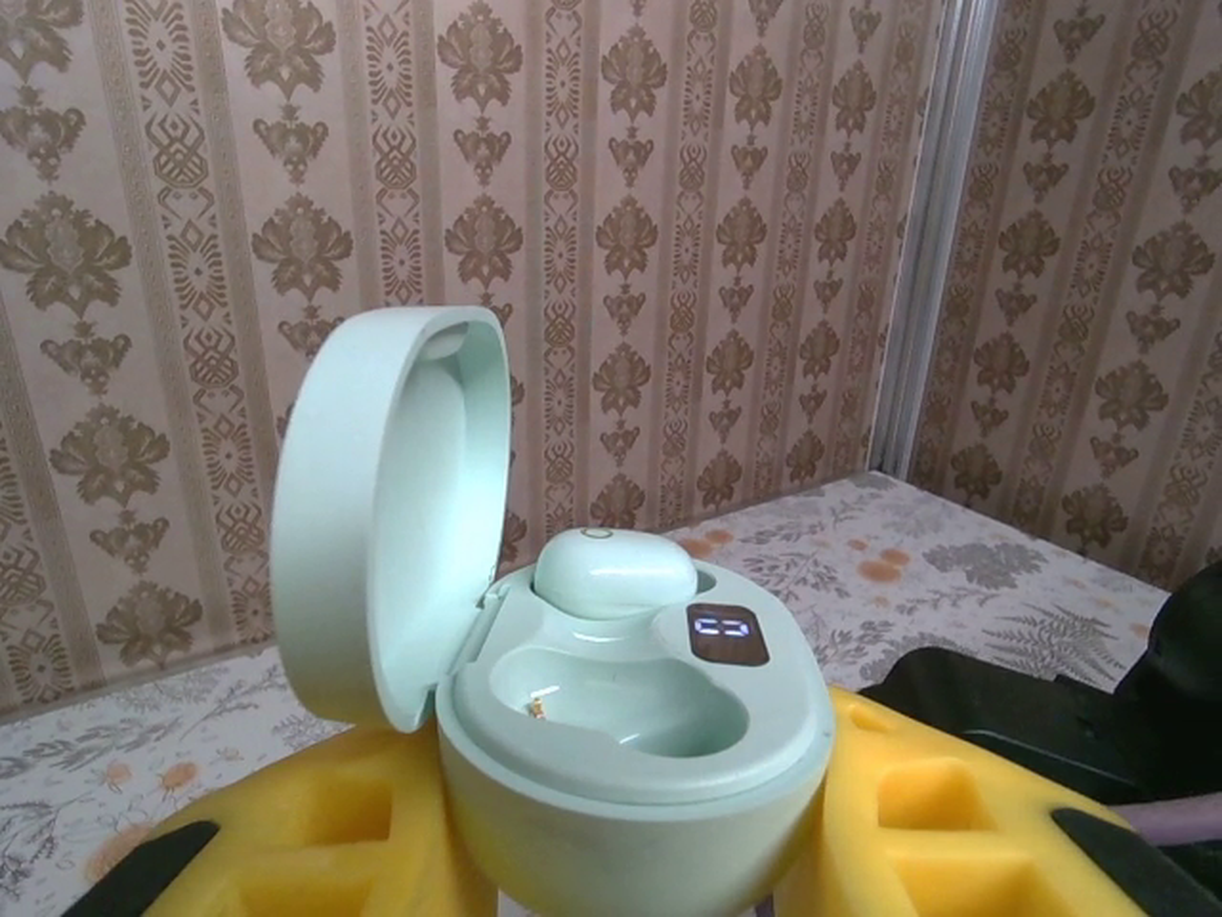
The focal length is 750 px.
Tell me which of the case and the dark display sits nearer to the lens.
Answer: the case
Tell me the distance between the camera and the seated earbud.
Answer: 9.1 cm
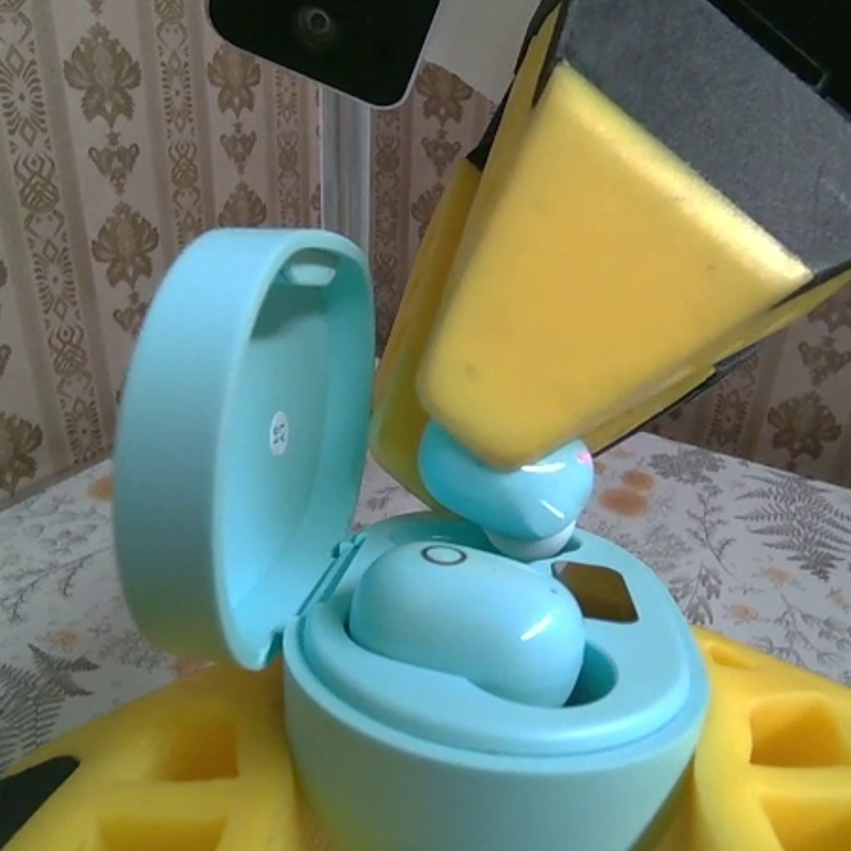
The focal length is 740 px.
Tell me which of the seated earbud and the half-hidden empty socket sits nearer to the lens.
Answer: the seated earbud
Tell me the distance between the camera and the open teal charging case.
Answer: 5.7 cm
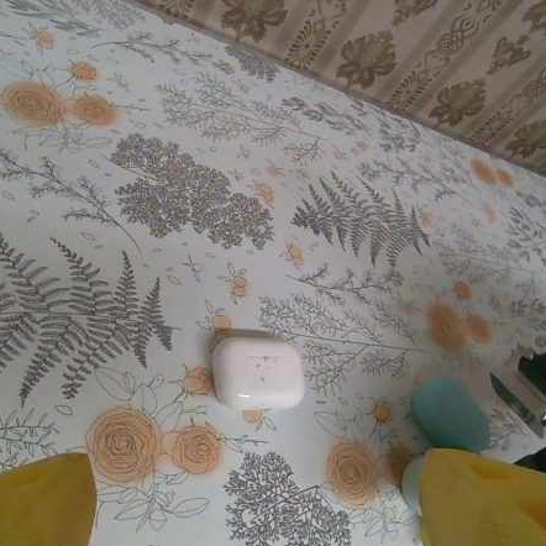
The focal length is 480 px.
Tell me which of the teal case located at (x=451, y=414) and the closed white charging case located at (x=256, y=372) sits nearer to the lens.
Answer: the closed white charging case
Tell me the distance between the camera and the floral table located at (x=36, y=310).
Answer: 26.6 cm
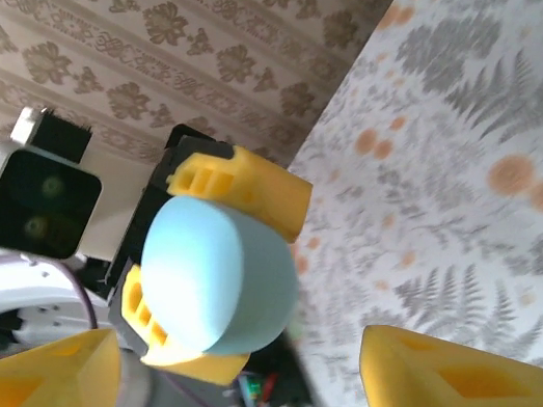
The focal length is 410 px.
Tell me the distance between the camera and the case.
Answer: 10.3 cm
